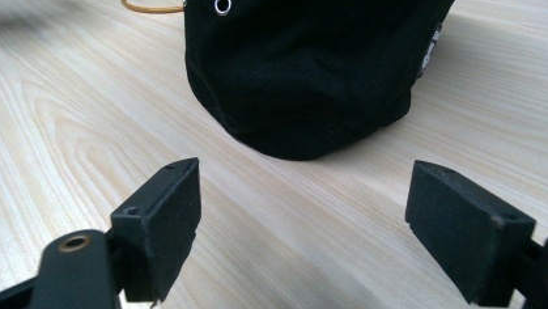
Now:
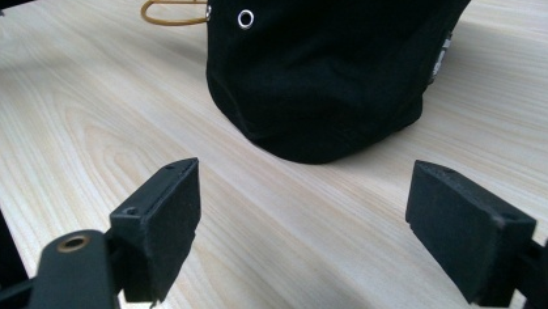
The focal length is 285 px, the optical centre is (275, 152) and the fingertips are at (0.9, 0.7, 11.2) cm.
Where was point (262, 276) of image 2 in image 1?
[240, 280]
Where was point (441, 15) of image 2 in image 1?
[431, 4]
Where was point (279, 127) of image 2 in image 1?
[261, 122]
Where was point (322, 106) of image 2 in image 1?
[306, 100]
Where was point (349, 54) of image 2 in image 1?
[335, 45]
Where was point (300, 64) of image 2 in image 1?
[282, 55]
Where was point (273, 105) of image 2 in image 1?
[254, 99]
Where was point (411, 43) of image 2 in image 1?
[399, 35]
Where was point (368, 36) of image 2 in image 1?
[354, 25]
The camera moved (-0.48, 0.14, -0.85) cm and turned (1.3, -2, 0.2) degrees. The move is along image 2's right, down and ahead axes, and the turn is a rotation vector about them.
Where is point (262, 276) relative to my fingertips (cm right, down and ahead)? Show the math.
In image 1: (240, 280)
Lens distortion: small
With the camera's turn undone = (240, 280) rotated by (-1.3, 2, -0.2) degrees = (250, 287)
Shift in x = 250 - 262 = -12 px
Pixels from centre = 250 - 275 = -25 px
Depth = (focal length * move right - pixels from centre * move ahead) / shift = (285 * (-0.48) - (-25) * (-0.85)) / (-12) = (-136.8 - 21.25) / (-12) = -158.05 / (-12) = 13.2 cm
Right of the camera = (x - centre x) * depth / focal length = (262 - 275) * 13.2 / 285 = -0.6 cm
Down from the camera = (y - centre y) * depth / focal length = (276 - 152) * 13.2 / 285 = 5.7 cm
Offset = (right, down, depth) - fingertips = (-0.6, 5.7, 13.2) - (0.9, 0.7, 11.2) = (-1.5, 5.0, 2.0) cm
Between the fingers? no
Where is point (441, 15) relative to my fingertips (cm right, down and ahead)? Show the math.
In image 1: (431, 4)
Lens distortion: small
With the camera's turn undone = (431, 4) rotated by (-1.3, 2, -0.2) degrees = (442, 9)
Shift in y = 9 - 15 = -6 px, too small to triangulate
Depth ~ 13.7 cm
Right of the camera ~ 8.1 cm
Down from the camera ~ -6.7 cm
Offset = (right, down, depth) - fingertips = (8.1, -6.7, 13.7) - (0.9, 0.7, 11.2) = (7.2, -7.4, 2.5) cm
Between the fingers? no
